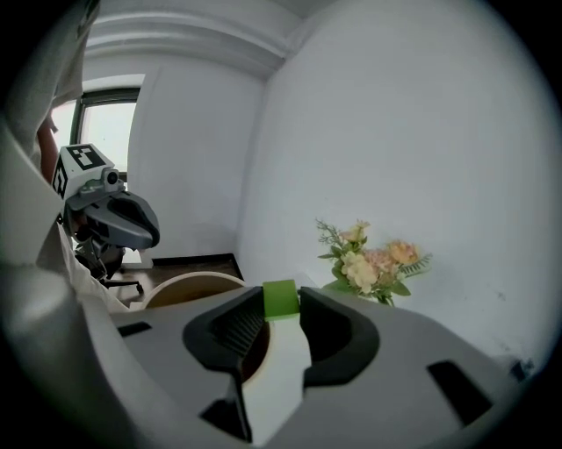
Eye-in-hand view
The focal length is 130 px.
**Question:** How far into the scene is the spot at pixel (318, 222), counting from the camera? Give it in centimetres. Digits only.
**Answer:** 47

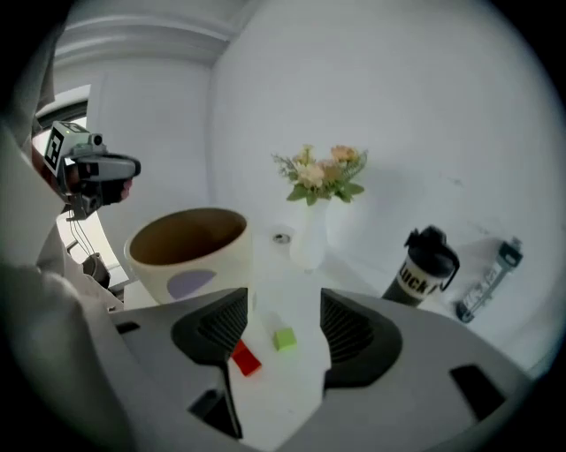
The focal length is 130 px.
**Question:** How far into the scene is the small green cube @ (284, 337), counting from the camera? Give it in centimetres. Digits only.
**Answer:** 17

